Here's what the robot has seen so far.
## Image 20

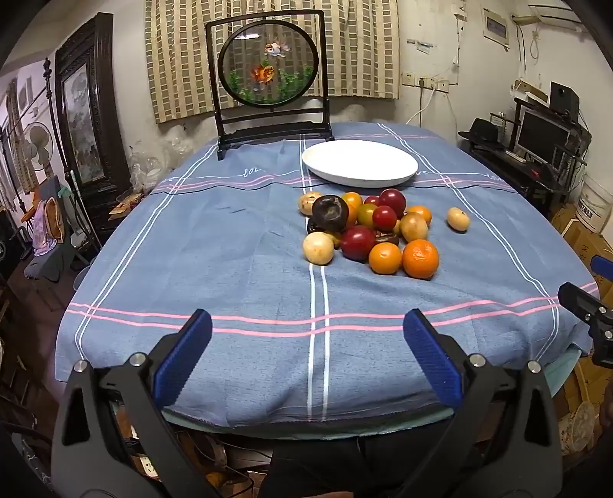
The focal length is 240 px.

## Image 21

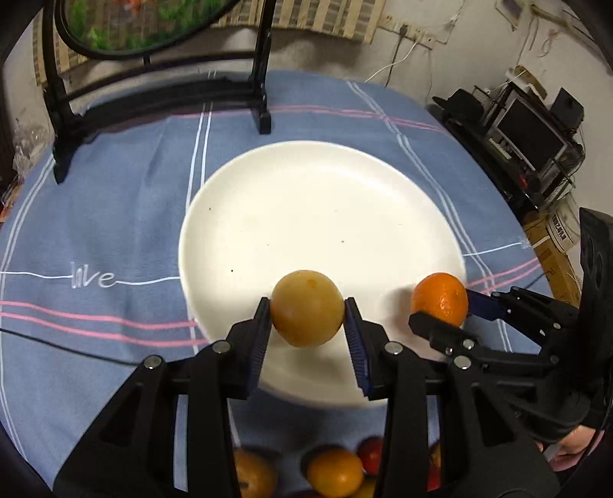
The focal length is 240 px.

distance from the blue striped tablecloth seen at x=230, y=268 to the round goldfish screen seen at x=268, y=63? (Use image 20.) 0.622 m
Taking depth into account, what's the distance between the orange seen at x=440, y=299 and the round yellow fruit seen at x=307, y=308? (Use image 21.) I'd say 0.098 m.
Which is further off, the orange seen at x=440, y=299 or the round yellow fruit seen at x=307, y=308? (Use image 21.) Farther: the orange
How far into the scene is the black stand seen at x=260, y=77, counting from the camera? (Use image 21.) 0.281 m or so.
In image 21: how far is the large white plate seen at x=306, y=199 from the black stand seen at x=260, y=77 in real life They're about 0.219 m apart.
